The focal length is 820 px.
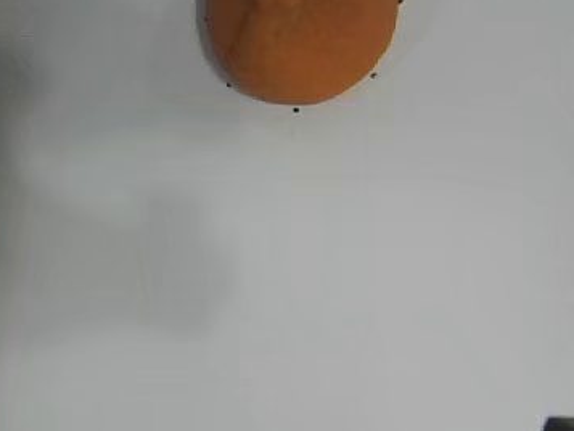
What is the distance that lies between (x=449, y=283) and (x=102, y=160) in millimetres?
154

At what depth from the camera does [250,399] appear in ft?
1.102

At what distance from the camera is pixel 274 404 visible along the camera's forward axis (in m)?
0.335

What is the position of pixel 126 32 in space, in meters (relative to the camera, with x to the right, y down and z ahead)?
(-0.069, -0.078, 0.354)

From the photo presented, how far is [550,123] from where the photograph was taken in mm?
344

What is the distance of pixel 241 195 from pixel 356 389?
93 millimetres

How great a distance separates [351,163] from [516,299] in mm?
86

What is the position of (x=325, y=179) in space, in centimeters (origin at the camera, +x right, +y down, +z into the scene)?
(1.6, -1.5, 34.3)

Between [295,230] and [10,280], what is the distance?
0.401 ft

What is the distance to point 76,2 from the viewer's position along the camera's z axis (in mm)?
356

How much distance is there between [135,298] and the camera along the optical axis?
342 millimetres

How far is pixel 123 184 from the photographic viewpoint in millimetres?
347

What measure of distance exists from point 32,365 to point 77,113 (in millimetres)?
109

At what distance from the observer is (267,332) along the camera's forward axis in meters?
0.338

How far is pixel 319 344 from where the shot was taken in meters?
0.337

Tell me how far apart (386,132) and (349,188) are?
0.028 metres

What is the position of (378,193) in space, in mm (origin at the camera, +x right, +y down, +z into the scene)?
(38, -9, 342)

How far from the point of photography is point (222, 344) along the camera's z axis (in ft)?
1.111
